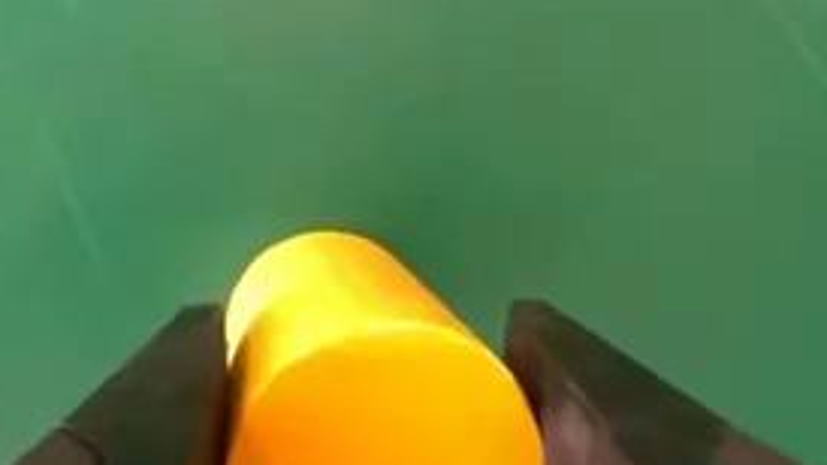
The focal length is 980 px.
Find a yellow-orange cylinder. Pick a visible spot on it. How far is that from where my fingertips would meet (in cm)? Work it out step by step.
Where the fingertips would meet: at (369, 358), depth ≈ 11.0 cm
Yellow-orange cylinder: at (369, 427), depth ≈ 8.4 cm
Ahead = object depth − fingertip depth = 8.4 − 11.0 = -2.6 cm
Right of the fingertips ≈ -0.2 cm
Down from the fingertips ≈ 0.2 cm
Distance = √(ahead² + right² + down²) = √((-2.6)² + (-0.2)² + 0.2²) = 2.6 cm
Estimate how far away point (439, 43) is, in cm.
14.4
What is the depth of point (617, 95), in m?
0.148
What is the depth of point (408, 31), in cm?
14.3
